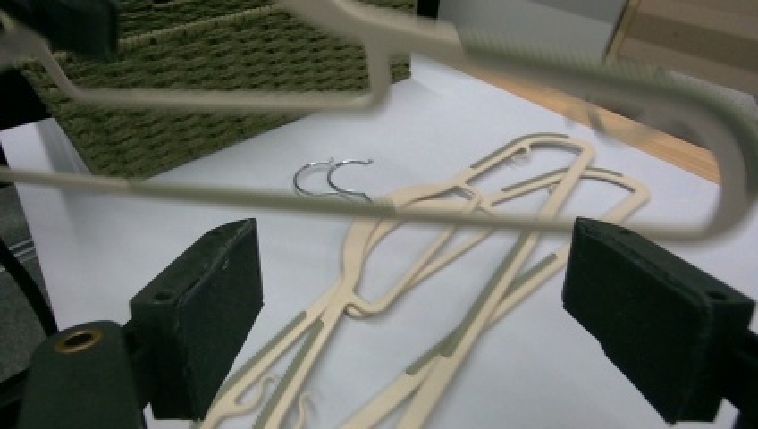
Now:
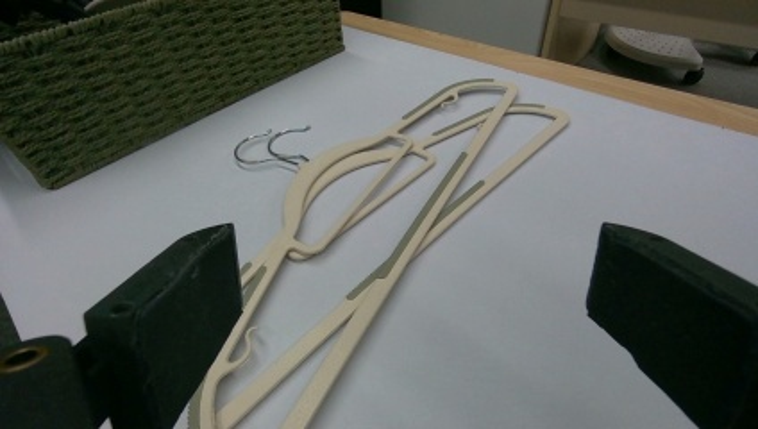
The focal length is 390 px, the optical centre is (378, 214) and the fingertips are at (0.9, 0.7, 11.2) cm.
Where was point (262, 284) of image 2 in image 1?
[318, 342]
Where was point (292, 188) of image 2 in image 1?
[352, 231]
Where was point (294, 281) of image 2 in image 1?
[351, 341]
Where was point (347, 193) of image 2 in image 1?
[410, 246]
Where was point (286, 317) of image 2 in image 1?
[342, 384]
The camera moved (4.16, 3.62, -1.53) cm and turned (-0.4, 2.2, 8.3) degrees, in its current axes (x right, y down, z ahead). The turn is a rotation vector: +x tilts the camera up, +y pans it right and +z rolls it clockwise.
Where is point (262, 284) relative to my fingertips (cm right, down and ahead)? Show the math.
Same point in image 1: (318, 342)
Lens distortion: small
Without the rotation = (318, 342) rotated by (0.4, -2.2, -8.3) degrees = (322, 348)
Shift in y = 348 - 284 = 64 px
Pixels from centre = 348 - 214 = 134 px
Depth = (focal length × move down - pixels from centre × move ahead) / shift = (390 × 3.62 - 134 × (-1.53)) / 64 = (1411.8 - (-205.02)) / 64 = 1616.82 / 64 = 25.3 cm
Right of the camera = (x - centre x) × depth / focal length = (262 - 378) × 25.3 / 390 = -7.5 cm
Down from the camera = (y - centre y) × depth / focal length = (284 - 214) × 25.3 / 390 = 4.5 cm
Offset = (right, down, depth) - fingertips = (-7.5, 4.5, 25.3) - (0.9, 0.7, 11.2) = (-8.4, 3.8, 14.1) cm
Between the fingers? no
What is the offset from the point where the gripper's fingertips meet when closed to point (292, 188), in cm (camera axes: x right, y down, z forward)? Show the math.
Same point in image 1: (352, 231)
Lens distortion: small
Without the rotation = (352, 231) rotated by (0.4, -2.2, -8.3) degrees = (340, 233)
Shift in x = 340 - 292 = 48 px
Pixels from centre = 340 - 378 = -38 px
Depth = (focal length × move right - pixels from centre × move ahead) / shift = (390 × 4.16 - (-38) × (-1.53)) / 48 = (1622.4 - 58.14) / 48 = 1564.26 / 48 = 32.6 cm
Right of the camera = (x - centre x) × depth / focal length = (292 - 378) × 32.6 / 390 = -7.2 cm
Down from the camera = (y - centre y) × depth / focal length = (188 - 214) × 32.6 / 390 = -2.2 cm
Offset = (right, down, depth) - fingertips = (-7.2, -2.2, 32.6) - (0.9, 0.7, 11.2) = (-8.1, -2.9, 21.4) cm
Between the fingers? no
